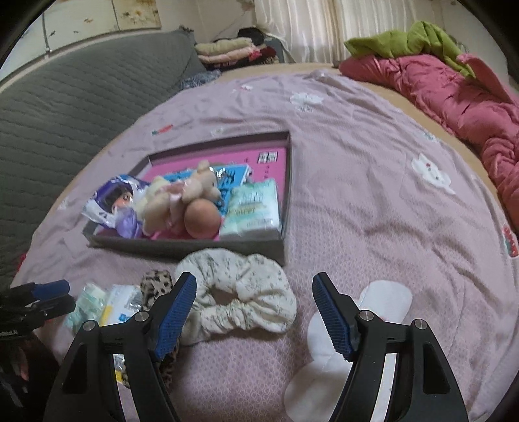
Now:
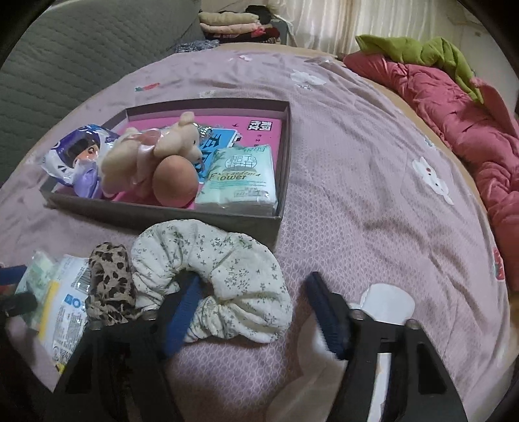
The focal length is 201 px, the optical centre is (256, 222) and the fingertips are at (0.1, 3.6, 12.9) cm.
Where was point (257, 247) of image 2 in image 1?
[267, 262]
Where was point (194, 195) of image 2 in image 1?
[218, 228]
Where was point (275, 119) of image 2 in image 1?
[280, 149]
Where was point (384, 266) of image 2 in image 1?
[383, 265]
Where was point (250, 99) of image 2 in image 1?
[256, 133]
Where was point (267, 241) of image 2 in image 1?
[277, 257]
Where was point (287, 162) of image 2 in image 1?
[287, 191]
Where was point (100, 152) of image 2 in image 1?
[133, 199]
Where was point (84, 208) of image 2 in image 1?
[128, 246]
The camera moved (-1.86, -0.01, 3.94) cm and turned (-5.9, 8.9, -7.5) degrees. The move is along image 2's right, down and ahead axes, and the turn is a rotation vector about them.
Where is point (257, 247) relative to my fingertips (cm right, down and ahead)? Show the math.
Match in image 1: (267, 262)
Lens distortion: small
Without the rotation = (267, 262) rotated by (5.9, -8.9, 7.5) degrees = (232, 240)
Disparity in x = 232 − 257 = -25 px
Pixels from centre = 232 − 256 = -24 px
Depth = (focal length × move right − pixels from centre × move ahead) ÷ disparity = (201 × (-1.86) − (-24) × 3.94) ÷ (-25) = (-373.86 − (-94.56)) ÷ (-25) = -279.3 ÷ (-25) = 11.2 cm
Right of the camera = (x − centre x) × depth ÷ focal length = (257 − 256) × 11.2 ÷ 201 = 0.1 cm
Down from the camera = (y − centre y) × depth ÷ focal length = (247 − 222) × 11.2 ÷ 201 = 1.4 cm
From the fingertips = (right, down, depth) − fingertips = (0.1, 1.4, 11.2) − (0.1, 3.6, 12.9) = (0.0, -2.2, -1.7) cm
Would closing now pinch that exact spot? no
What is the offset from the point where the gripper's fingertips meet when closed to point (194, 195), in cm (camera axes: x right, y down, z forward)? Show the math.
Match in image 1: (218, 228)
Lens distortion: small
Without the rotation = (218, 228) rotated by (5.9, -8.9, 7.5) degrees = (185, 200)
Disparity in x = 185 − 194 = -9 px, too small to triangulate
Estimated depth ≈ 15.6 cm
Right of the camera ≈ -5.0 cm
Down from the camera ≈ -2.2 cm
From the fingertips = (right, down, depth) − fingertips = (-5.0, -2.2, 15.6) − (0.1, 3.6, 12.9) = (-5.1, -5.8, 2.7) cm
Would closing now pinch that exact spot? no
